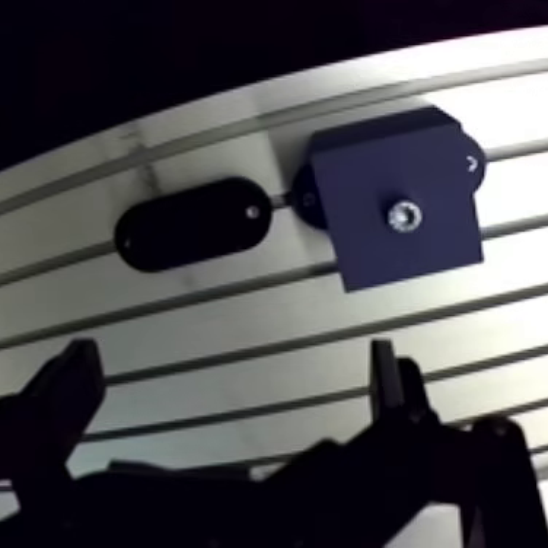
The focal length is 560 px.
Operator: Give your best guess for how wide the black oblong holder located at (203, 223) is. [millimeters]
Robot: I'd put it at 43 mm.
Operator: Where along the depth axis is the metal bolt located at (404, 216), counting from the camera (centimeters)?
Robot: About 26.7 cm from the camera.
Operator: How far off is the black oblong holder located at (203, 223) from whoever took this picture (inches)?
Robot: The camera is 13.1 in from the black oblong holder located at (203, 223).
